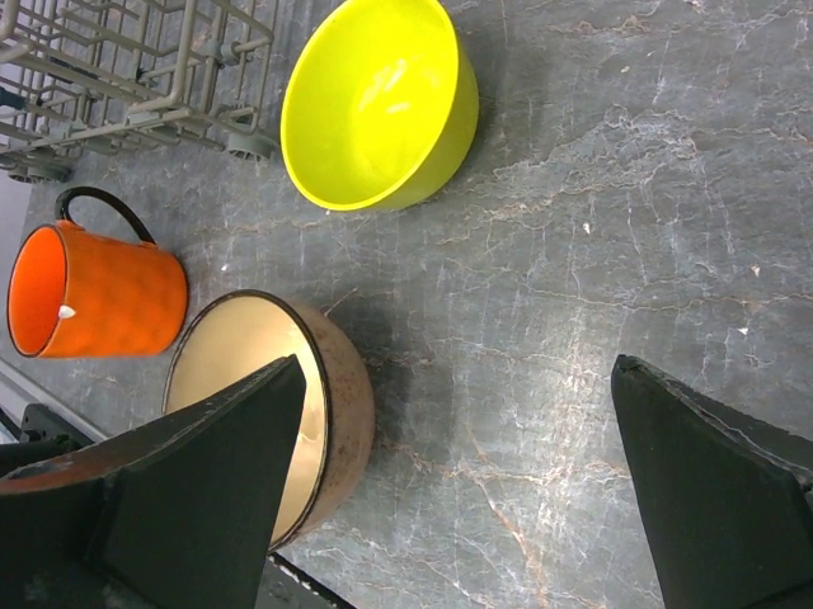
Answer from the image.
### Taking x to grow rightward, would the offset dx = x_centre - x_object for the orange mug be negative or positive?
positive

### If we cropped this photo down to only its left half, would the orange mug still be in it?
yes

